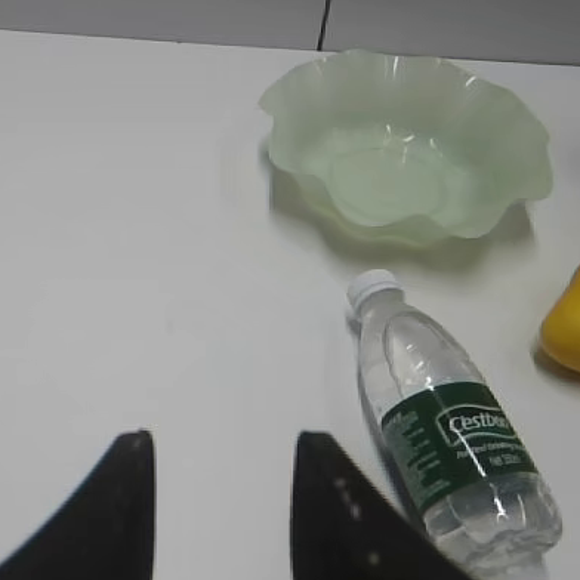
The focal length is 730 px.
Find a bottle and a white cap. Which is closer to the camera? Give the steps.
Bottle: pixel (480, 494), depth: about 34.3 cm
White cap: pixel (369, 283), depth: about 45.1 cm
Compare the depths: 34.3 < 45.1
Closer: bottle
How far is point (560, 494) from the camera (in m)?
0.392
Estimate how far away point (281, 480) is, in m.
0.389
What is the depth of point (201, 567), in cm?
35.6
